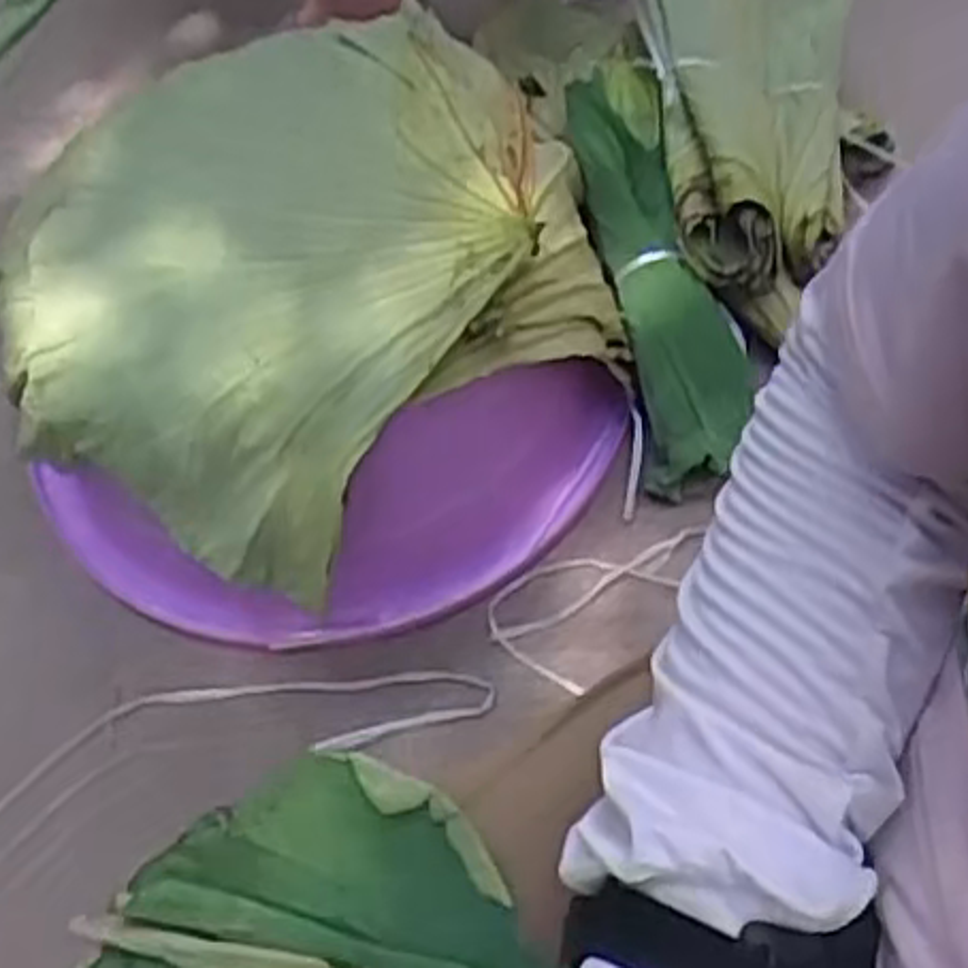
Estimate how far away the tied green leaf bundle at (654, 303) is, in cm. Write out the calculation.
Edges: (620, 57), (715, 477)
Actual span ≈ 32.3 cm
Span in the image = √((715 - 620)² + (477 - 57)²) = 431 px
Focal length ≈ 1340 px
Depth = focal length · actual span / span in the image = 1340 · 32.3 / 431 = 100.4 cm
